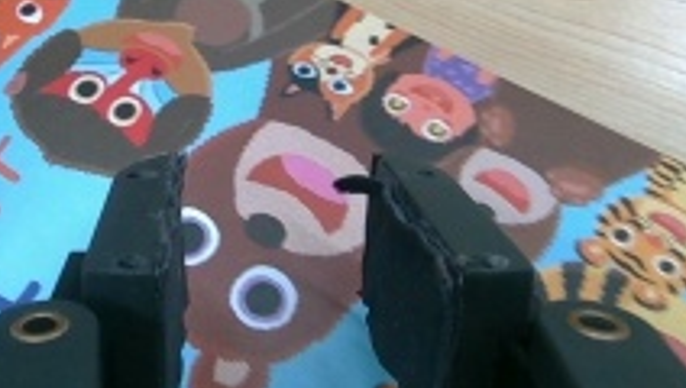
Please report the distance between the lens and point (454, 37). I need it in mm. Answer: 179
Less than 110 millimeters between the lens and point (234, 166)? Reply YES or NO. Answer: NO.
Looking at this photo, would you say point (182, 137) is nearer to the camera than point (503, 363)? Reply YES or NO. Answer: NO.
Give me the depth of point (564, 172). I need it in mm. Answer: 136
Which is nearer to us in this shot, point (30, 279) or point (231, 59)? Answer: point (30, 279)
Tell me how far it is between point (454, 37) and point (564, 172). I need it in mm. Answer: 57
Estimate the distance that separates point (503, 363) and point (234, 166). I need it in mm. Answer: 72
